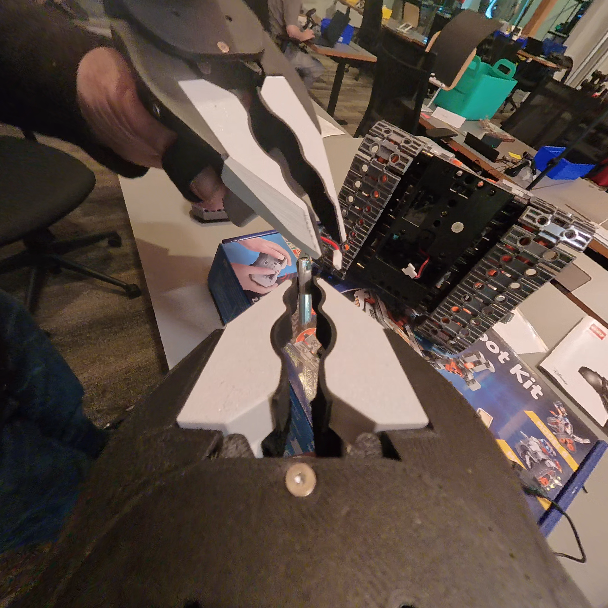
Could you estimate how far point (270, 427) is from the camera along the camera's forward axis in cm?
7.5

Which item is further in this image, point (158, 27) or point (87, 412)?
point (87, 412)

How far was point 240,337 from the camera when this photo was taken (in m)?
0.089

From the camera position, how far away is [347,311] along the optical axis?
0.103 m

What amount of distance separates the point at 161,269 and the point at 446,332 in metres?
0.299

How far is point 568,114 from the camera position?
193.7 centimetres

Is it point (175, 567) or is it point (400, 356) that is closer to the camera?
point (175, 567)

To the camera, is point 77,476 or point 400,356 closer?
point 400,356

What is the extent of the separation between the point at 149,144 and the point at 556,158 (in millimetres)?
1833

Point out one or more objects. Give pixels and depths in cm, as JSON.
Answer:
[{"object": "thin grey-blue strip", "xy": [303, 293], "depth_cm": 14.0}, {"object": "blue kit box", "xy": [513, 411], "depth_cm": 21.3}, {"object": "teal tote", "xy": [473, 89], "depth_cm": 175.8}, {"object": "tracked vehicle", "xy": [444, 246], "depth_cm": 19.2}]

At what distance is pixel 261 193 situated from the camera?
12.5cm

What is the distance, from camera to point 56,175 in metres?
0.926

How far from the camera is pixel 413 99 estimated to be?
140.0 cm

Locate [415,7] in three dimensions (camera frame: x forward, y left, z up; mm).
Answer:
(4013, -1756, 4665)

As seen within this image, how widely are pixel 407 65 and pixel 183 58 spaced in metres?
1.736

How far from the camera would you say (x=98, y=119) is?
161 millimetres

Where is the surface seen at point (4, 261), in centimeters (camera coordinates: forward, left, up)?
(108.1, 126.7, 17.9)

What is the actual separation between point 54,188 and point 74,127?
1.058 metres
